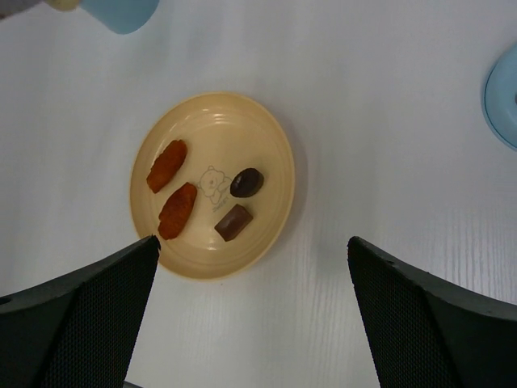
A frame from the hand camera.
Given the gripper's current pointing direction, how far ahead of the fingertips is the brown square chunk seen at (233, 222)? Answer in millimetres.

Approximately 102 mm.

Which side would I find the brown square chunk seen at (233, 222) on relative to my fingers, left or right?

Left.

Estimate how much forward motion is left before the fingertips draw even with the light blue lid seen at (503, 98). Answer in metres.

Approximately 0.135 m.

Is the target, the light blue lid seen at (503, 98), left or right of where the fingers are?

Right.

